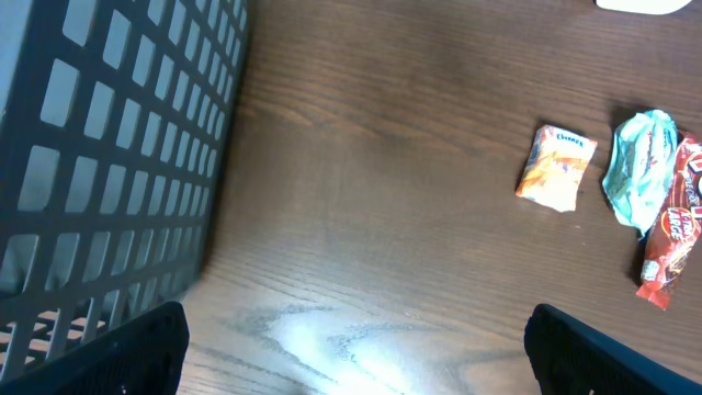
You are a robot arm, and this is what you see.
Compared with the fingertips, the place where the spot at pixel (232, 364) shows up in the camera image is lower.
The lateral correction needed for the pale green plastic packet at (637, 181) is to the right.
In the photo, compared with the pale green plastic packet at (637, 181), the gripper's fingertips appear lower.
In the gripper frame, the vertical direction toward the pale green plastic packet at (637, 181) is down.
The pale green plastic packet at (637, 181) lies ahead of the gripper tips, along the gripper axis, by 23.3 centimetres.
